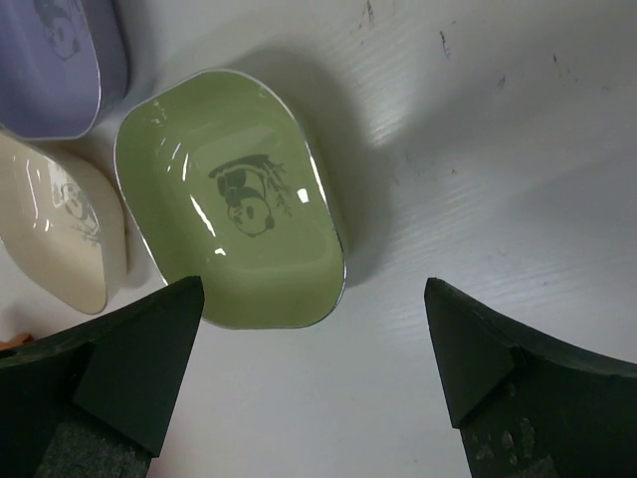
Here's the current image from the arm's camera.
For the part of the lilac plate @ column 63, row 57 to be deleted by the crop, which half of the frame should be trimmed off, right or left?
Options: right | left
left
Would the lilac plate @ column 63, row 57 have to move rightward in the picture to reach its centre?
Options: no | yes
yes
